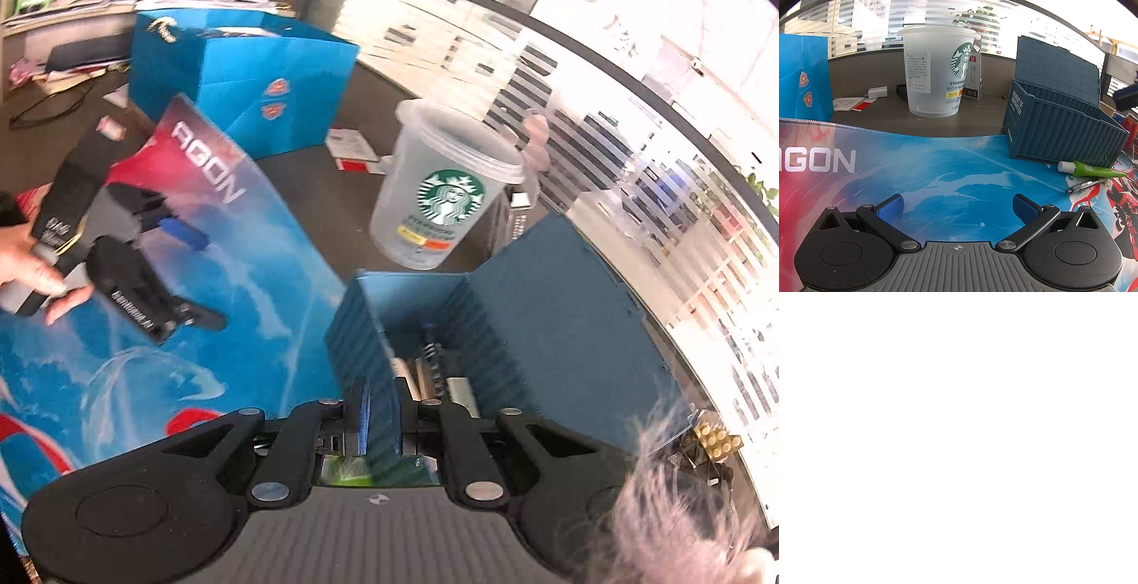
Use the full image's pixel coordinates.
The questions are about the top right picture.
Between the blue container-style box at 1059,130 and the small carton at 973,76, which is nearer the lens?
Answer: the blue container-style box
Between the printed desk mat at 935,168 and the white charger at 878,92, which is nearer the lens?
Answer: the printed desk mat
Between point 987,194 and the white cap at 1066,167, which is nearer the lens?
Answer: point 987,194
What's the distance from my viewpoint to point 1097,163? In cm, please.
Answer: roughly 22.2 centimeters
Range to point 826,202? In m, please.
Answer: roughly 0.137 meters
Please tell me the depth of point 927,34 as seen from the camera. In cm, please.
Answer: roughly 22.1 centimeters
